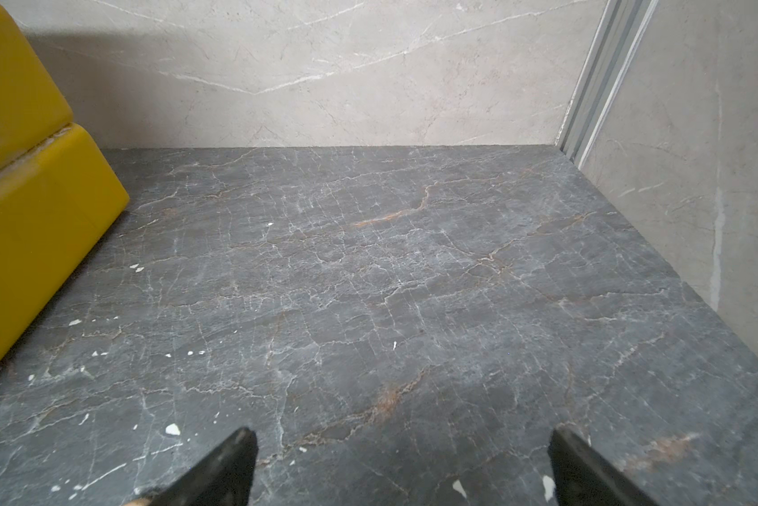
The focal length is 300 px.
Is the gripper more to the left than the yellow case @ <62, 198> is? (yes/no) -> no
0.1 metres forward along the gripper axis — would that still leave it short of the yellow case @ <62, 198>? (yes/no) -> yes
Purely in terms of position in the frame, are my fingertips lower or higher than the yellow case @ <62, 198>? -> lower
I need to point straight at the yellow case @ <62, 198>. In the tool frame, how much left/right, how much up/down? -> 0.267 metres left; 0.030 metres up
